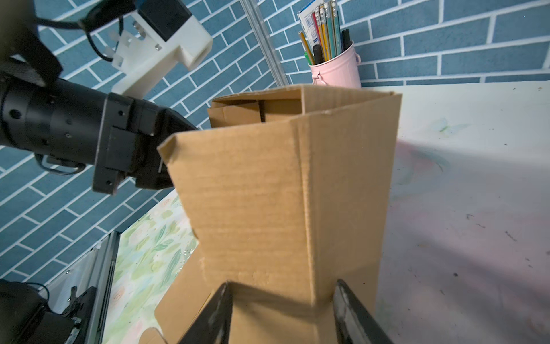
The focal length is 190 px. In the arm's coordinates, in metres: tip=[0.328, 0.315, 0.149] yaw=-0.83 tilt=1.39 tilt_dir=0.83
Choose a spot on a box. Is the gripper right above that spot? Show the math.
Box: pixel (281, 179)
Spot straight below the gripper: (277, 291)
Offset right in the image ≈ 0.027 m
Offset up in the image ≈ 0.008 m
Image right, in the arm's axes = (cos(yaw), sin(yaw)) = (cos(-0.83), sin(-0.83)) = (0.675, -0.738)
Image up, in the arm's axes = (-sin(yaw), cos(yaw)) = (0.738, 0.675)
Move = offset right × image right + offset up × image up = 0.027 × (0.675, -0.738) + 0.008 × (0.738, 0.675) = (0.024, -0.015) m
Target = tip + move = (0.328, 0.315) + (0.024, -0.015) = (0.352, 0.300) m
Distance to move = √(0.024² + (-0.015)²) = 0.028 m
Lined up (within 0.02 m)? 0.028 ≥ 0.02, so no
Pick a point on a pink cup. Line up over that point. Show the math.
Pink cup: pixel (337, 72)
Spot straight below the gripper: (277, 291)
Offset right in the image ≈ 0.116 m
Offset up in the image ≈ 0.386 m
Image right, in the arm's axes = (cos(yaw), sin(yaw)) = (cos(-0.83), sin(-0.83)) = (0.675, -0.738)
Image up, in the arm's axes = (-sin(yaw), cos(yaw)) = (0.738, 0.675)
Move = offset right × image right + offset up × image up = 0.116 × (0.675, -0.738) + 0.386 × (0.738, 0.675) = (0.363, 0.175) m
Target = tip + move = (0.328, 0.315) + (0.363, 0.175) = (0.691, 0.490) m
Distance to move = √(0.363² + 0.175²) = 0.403 m
Lined up before moving (within 0.02 m)? 0.403 ≥ 0.02, so no
